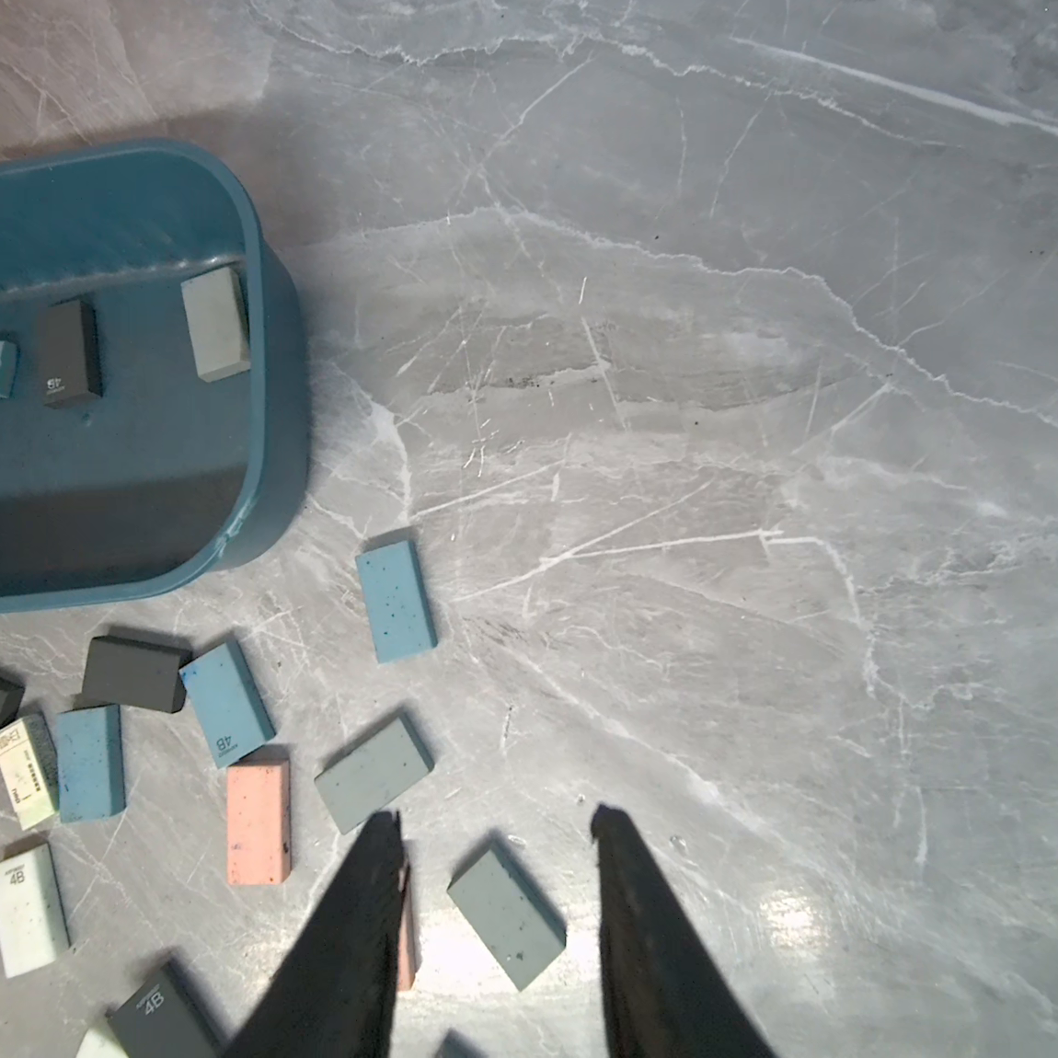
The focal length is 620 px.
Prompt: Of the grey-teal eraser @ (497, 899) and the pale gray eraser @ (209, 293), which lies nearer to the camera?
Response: The grey-teal eraser.

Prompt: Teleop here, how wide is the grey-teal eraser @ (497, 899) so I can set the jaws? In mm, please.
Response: 29mm.

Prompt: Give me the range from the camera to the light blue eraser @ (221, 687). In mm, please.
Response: 268mm.

